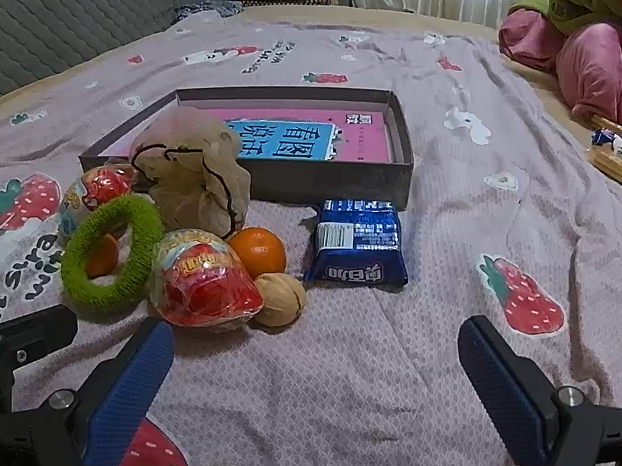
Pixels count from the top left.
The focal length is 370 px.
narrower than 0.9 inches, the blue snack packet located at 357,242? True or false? False.
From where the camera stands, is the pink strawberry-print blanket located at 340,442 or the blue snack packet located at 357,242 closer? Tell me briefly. Looks like the pink strawberry-print blanket.
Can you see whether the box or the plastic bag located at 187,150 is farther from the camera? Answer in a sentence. That's the box.
